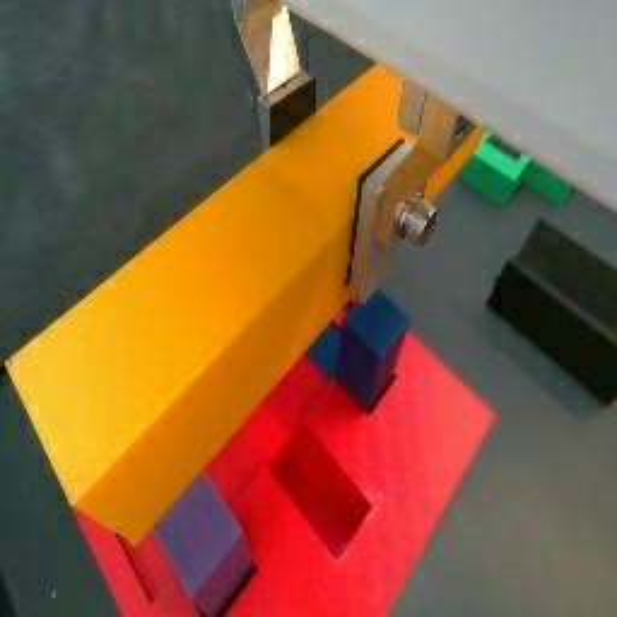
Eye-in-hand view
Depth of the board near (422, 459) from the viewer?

The camera is 248mm from the board near (422, 459).

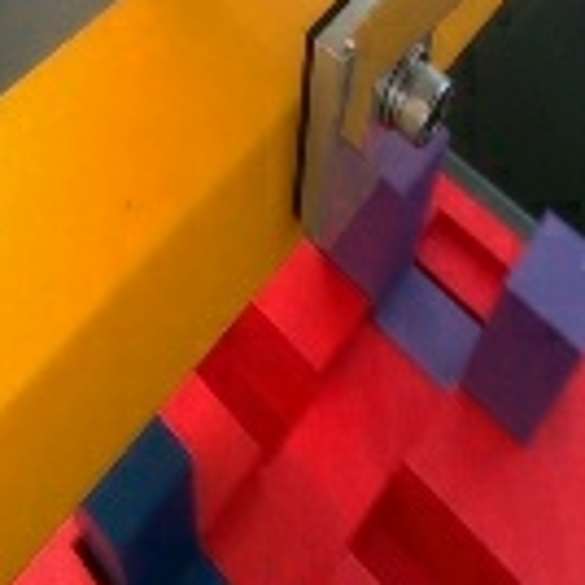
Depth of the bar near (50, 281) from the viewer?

The camera is 92mm from the bar near (50, 281).

